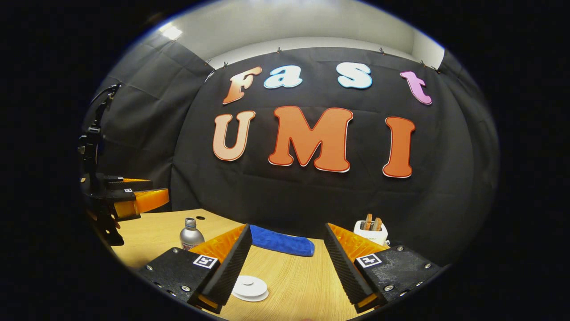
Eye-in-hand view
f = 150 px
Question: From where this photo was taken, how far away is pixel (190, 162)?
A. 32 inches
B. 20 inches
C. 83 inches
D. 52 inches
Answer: A

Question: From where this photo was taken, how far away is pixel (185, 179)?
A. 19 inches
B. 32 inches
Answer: B

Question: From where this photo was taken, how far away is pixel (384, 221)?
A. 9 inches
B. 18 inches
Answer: B

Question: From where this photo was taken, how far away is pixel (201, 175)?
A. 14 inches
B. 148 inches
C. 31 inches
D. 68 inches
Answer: C

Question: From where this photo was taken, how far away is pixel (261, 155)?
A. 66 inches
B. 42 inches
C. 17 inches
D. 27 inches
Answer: D

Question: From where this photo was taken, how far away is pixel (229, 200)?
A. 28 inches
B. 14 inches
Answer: A

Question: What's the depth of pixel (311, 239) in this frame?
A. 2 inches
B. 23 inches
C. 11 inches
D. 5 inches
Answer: B

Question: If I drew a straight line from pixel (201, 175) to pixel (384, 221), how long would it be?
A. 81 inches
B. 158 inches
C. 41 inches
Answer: C

